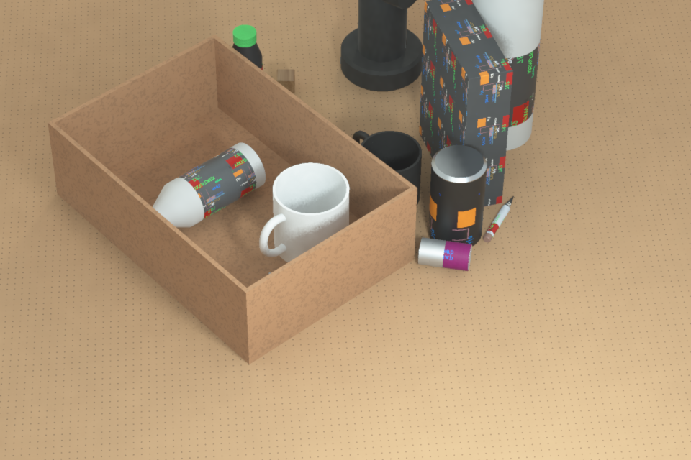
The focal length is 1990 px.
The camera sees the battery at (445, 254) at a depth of 2.39 metres.
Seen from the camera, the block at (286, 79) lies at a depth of 2.62 metres.
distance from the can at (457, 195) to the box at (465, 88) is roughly 0.13 metres
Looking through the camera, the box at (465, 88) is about 2.35 metres away.
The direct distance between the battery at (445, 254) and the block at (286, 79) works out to 0.38 metres.
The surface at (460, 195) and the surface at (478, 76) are 0.14 metres apart.
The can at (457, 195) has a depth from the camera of 2.36 metres.
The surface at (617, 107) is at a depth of 2.62 metres.
